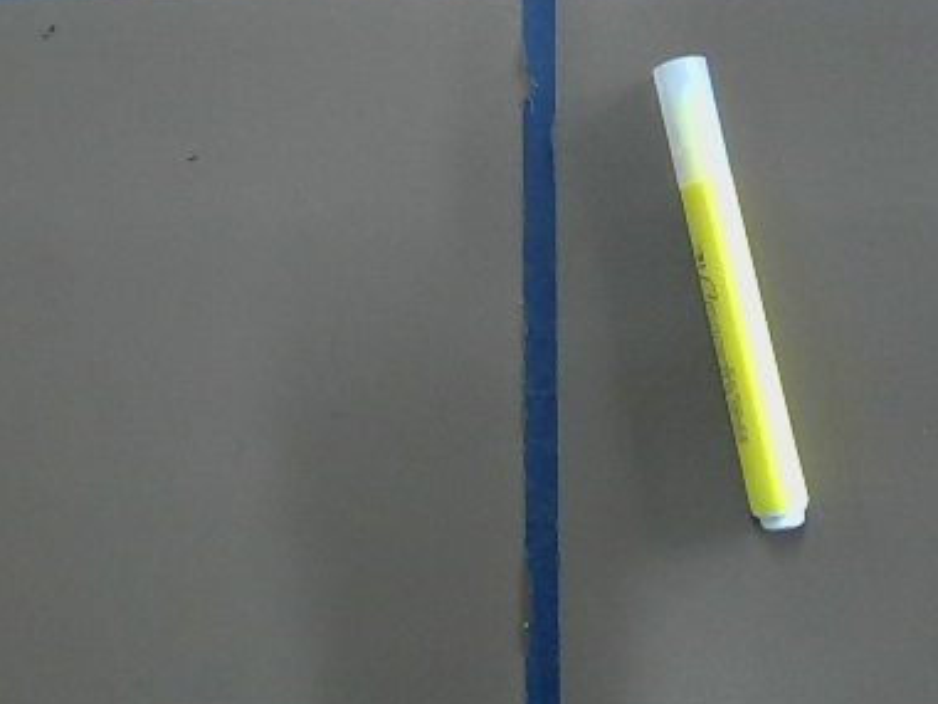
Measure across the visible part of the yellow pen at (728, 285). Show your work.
True size ≈ 13.2 cm
Endpoints: (677, 61), (785, 528)
Size in pixels = √((785 − 677)² + (528 − 61)²) = 479 px
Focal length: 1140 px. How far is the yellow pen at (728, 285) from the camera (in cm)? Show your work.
Depth = focal length × true size ÷ size in pixels = 1140 × 13.2 ÷ 479 = 31.4 cm
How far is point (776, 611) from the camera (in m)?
0.319
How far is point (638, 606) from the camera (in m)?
0.325
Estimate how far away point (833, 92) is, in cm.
32.9
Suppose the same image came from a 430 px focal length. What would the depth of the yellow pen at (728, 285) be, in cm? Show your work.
Depth = focal length × true size ÷ size in pixels = 430 × 13.2 ÷ 479 = 11.8 cm
